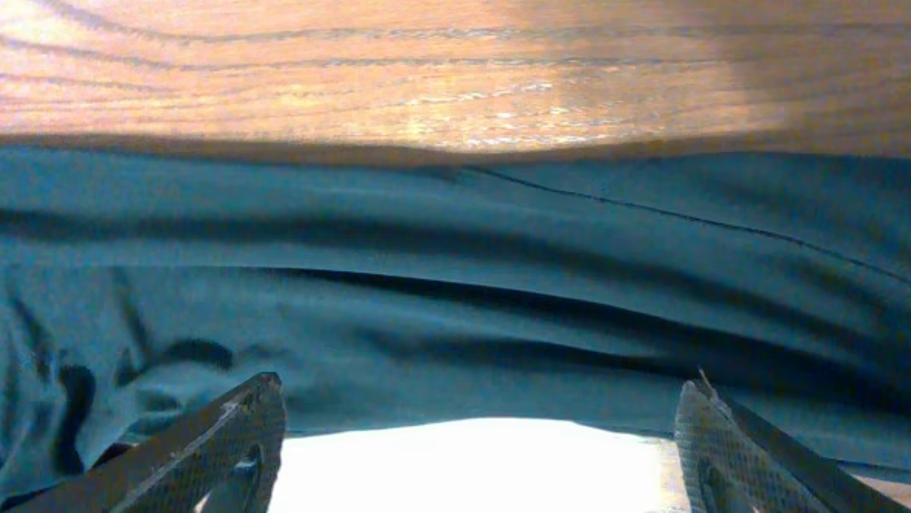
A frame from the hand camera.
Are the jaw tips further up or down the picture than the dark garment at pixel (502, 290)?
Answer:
down
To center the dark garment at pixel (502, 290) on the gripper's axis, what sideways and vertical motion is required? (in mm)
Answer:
right 8 millimetres, down 31 millimetres
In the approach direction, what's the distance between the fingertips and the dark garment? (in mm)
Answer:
around 98 millimetres
